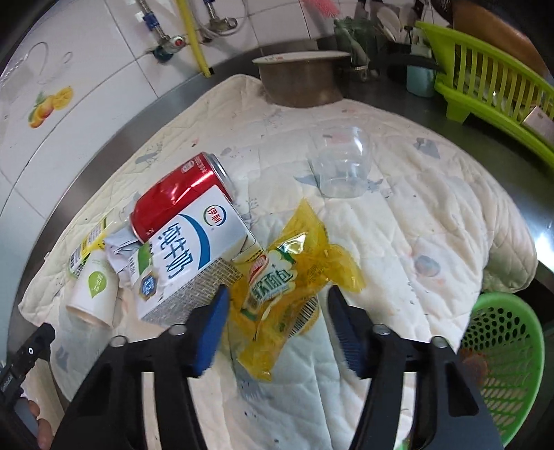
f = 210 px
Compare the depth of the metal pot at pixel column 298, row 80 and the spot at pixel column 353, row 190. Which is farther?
The metal pot at pixel column 298, row 80.
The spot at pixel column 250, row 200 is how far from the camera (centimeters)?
23.0 centimeters.
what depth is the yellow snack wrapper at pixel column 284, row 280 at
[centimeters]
10.5 centimeters.
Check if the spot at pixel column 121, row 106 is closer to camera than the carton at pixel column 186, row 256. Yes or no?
No.
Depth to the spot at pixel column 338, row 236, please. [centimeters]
17.8 centimeters.
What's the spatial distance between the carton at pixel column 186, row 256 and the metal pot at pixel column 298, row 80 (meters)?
0.322 meters.
